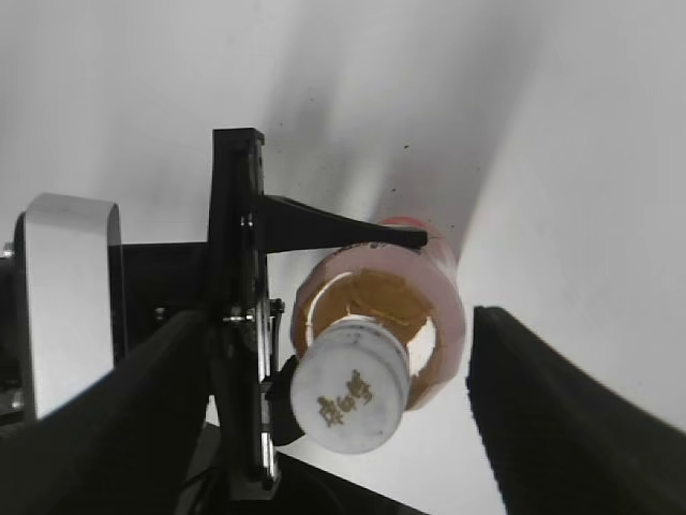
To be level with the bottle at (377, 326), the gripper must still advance 0.7 in.
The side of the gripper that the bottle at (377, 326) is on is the right.
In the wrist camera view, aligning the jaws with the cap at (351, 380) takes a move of 0.1 in to the right and 0.4 in down.
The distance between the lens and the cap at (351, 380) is 5.0 in.
